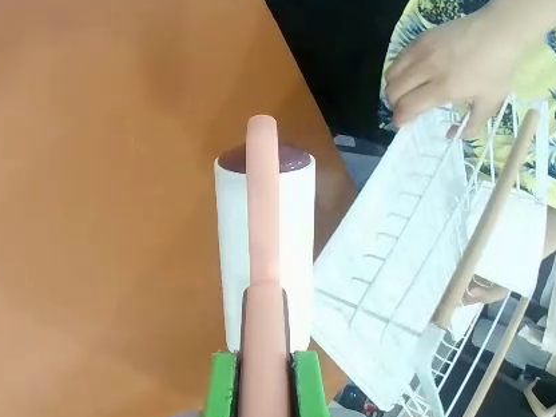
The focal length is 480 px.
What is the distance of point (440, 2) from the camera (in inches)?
22.17

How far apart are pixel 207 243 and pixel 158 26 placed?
0.892 ft

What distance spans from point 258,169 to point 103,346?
44.0cm

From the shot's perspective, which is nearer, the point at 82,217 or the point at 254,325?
the point at 254,325

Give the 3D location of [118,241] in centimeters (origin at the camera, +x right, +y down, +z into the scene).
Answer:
(-17.0, 3.3, 49.8)

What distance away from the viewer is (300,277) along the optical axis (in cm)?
20.6

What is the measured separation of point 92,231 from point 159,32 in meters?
0.21

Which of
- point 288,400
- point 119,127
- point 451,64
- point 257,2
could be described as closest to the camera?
point 288,400

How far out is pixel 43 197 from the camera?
1.377ft

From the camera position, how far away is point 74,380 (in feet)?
1.66

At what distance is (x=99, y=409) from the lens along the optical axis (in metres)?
0.55

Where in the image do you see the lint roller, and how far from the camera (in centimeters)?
(263, 246), 17.6 centimeters

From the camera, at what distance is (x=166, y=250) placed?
1.813ft

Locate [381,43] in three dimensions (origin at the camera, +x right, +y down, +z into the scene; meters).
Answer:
(0.145, -0.232, 0.642)

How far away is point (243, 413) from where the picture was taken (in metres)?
0.12

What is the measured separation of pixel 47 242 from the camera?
437 millimetres

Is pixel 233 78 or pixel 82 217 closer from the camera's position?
pixel 82 217

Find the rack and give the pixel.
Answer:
(408, 271)

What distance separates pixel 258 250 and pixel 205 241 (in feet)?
1.40
